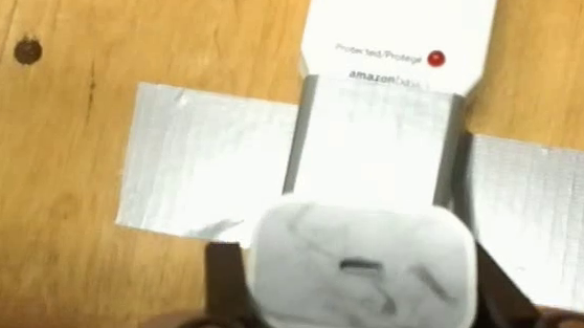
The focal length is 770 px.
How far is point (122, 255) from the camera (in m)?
0.239
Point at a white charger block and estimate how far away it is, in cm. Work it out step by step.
Location: (359, 272)
Edge pixels: (248, 263), (476, 279)
Size in pixels = √((476 − 248)² + (279 − 263)²) = 229 px
Real size ≈ 4.2 cm
Distance from the camera = focal length × real size / size in pixels = 770 × 4.2 / 229 = 14.1 cm
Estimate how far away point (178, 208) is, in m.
0.239
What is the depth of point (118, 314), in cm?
23.6
